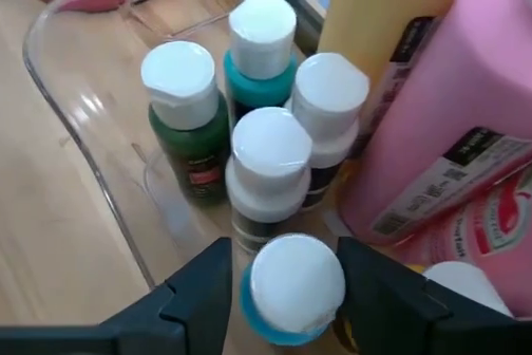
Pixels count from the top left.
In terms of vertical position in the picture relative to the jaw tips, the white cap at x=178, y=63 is further up.
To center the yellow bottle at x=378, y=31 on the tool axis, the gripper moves 3.1 cm right and 6.6 cm up.
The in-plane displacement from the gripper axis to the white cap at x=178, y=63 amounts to 3.9 cm left and 5.5 cm up.
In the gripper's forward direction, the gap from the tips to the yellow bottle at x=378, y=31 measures 3.3 cm.
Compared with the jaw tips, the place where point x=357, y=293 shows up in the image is lower.
